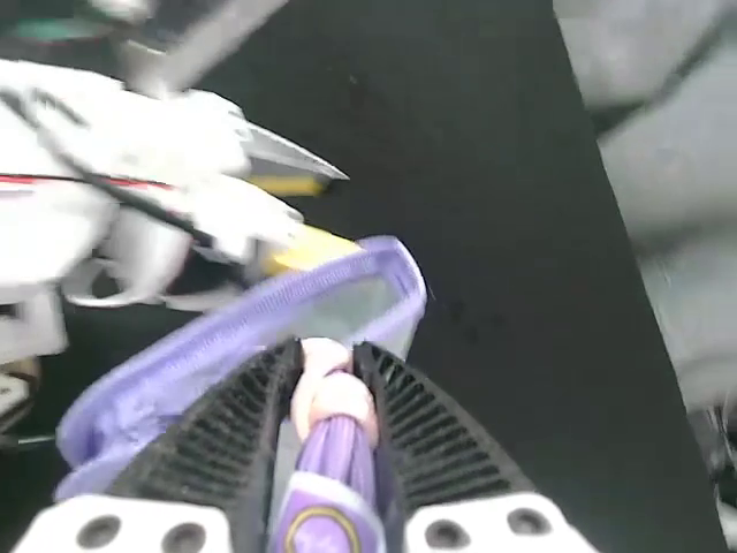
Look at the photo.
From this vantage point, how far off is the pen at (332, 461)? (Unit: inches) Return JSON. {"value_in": 3.9}
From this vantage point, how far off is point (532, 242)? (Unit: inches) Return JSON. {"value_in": 15.2}
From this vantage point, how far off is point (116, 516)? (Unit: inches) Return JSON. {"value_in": 3.0}
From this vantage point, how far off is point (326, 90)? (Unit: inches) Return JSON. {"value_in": 13.7}
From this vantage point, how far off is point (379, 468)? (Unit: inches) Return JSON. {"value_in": 4.0}
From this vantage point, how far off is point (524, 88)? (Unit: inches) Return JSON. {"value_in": 16.2}
